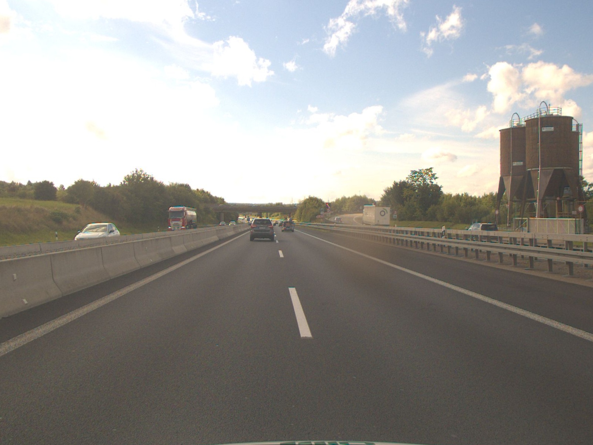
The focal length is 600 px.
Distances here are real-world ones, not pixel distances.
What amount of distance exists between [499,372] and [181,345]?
3711 mm

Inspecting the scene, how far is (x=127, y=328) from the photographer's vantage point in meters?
8.44

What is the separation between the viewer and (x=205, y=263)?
69.4ft

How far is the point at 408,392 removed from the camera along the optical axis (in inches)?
210

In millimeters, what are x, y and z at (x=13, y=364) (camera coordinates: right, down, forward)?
(-2972, 1423, 6283)

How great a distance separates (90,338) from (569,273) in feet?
47.8

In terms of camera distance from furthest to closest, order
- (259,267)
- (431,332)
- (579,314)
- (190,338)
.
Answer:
1. (259,267)
2. (579,314)
3. (431,332)
4. (190,338)

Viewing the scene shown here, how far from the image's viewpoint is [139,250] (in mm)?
19128

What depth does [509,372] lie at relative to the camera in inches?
243

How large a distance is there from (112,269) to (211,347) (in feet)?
29.7

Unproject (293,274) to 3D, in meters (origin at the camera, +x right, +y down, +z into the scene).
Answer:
(-0.08, 1.42, 17.03)

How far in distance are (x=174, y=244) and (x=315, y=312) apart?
16.8 metres

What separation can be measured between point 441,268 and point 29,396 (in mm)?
16197

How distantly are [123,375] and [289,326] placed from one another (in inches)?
127

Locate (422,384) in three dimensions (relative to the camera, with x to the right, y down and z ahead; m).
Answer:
(1.20, 1.47, 5.70)

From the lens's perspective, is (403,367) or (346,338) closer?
(403,367)

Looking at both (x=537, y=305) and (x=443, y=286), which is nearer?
(x=537, y=305)

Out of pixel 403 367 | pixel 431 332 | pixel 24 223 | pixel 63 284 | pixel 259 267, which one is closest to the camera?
pixel 403 367

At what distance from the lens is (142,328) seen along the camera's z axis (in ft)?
27.8

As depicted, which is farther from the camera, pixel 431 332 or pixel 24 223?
pixel 24 223

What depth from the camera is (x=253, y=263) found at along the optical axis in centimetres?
2148

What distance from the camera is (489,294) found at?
42.2 ft

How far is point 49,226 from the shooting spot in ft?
214
